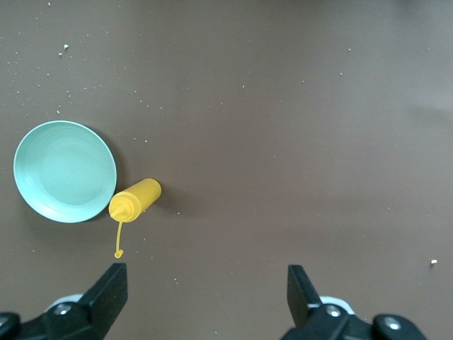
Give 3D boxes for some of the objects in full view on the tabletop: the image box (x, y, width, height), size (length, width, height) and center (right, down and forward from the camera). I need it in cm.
yellow squeeze bottle: [109, 178, 52, 81], [9.5, 4.5, 15.7], [-14.5, 6.8, 47.7] cm

